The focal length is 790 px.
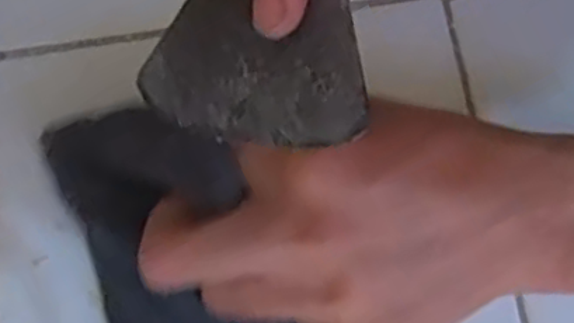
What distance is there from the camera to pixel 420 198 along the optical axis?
251 millimetres

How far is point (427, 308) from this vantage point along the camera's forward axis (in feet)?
0.82

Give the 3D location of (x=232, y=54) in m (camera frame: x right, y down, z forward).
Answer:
(-0.013, -0.025, 0.186)

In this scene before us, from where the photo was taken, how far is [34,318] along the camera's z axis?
11.35 inches

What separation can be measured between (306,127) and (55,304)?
0.514ft

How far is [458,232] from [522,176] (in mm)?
28

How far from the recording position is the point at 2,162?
30.8cm

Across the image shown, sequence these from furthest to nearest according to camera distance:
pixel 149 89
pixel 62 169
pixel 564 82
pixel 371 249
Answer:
pixel 564 82 > pixel 62 169 > pixel 371 249 > pixel 149 89

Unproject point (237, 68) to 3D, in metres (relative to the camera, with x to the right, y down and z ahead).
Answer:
(-0.011, -0.021, 0.184)

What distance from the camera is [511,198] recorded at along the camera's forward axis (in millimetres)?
256

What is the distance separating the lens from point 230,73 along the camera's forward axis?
0.18 m

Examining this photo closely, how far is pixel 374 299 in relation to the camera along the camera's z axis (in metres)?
0.24

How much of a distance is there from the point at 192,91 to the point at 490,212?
0.12 m

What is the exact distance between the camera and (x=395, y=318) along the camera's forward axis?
24.7cm

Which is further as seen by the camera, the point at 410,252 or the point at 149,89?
the point at 410,252

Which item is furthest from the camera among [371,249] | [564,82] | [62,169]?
[564,82]

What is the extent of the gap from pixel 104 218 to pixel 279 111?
0.12 metres

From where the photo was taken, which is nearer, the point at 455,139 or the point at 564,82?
the point at 455,139

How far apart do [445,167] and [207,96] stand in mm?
100

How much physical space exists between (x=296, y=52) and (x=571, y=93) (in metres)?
0.19

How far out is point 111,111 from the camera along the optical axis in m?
0.28

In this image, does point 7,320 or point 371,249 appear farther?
point 7,320

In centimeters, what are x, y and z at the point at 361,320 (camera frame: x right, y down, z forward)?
(2.3, 5.0, 24.6)
